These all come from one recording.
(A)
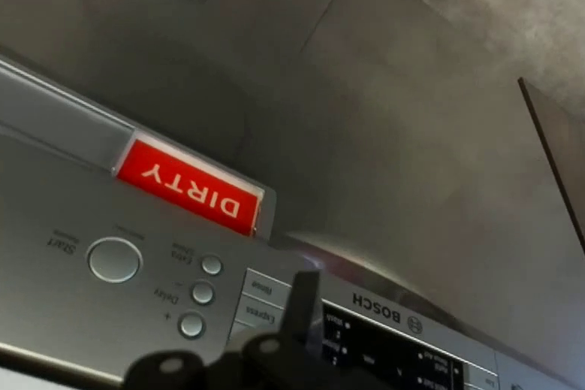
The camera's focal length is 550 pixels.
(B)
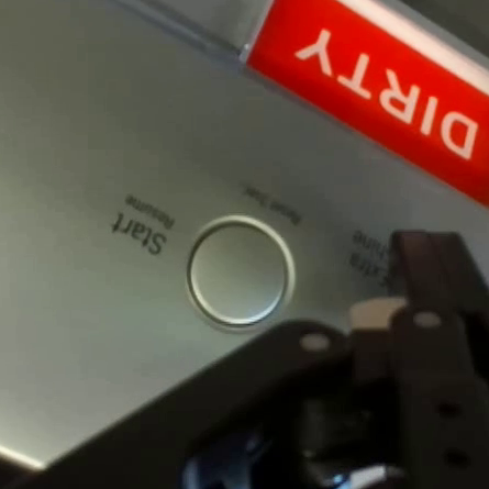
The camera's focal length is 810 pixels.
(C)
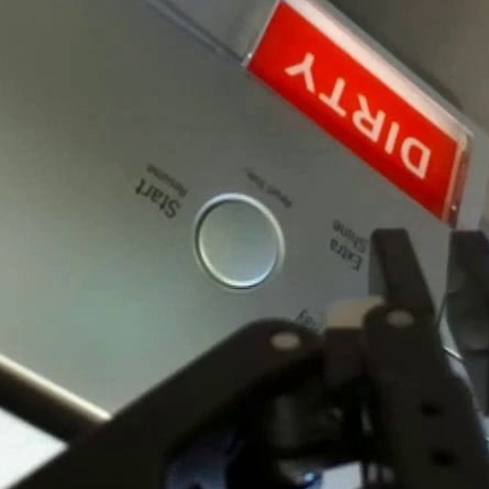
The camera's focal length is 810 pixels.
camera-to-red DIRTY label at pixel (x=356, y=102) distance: 240 mm.
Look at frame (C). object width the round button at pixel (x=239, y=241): 23 mm.
